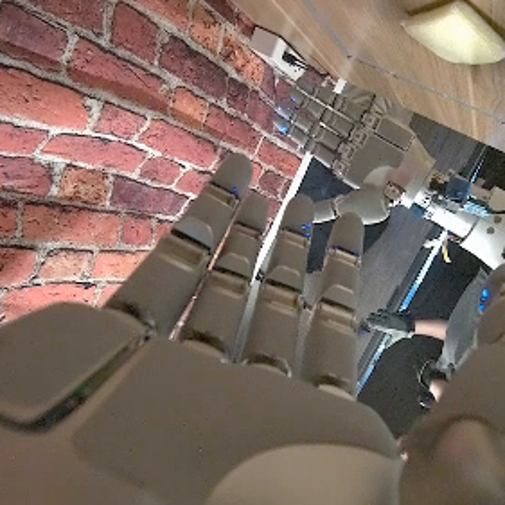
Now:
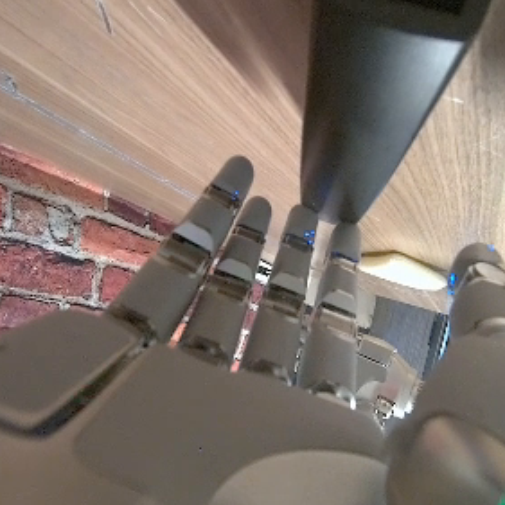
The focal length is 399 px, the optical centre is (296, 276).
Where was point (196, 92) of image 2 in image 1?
out of view
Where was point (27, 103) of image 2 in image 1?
out of view
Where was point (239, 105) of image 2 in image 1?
out of view
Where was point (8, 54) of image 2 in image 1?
out of view
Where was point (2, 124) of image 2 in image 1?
out of view
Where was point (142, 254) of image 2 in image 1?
out of view
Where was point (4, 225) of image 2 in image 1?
out of view
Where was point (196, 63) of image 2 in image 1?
out of view
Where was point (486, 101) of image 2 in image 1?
out of view
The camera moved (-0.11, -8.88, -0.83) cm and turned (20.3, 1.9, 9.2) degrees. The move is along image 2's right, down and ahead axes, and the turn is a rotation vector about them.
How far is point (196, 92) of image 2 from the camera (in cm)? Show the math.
Match in image 1: out of view, so can't triangulate
Depth: about 21.7 cm
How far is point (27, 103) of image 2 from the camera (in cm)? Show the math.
Match in image 1: out of view, so can't triangulate
Depth: about 32.7 cm
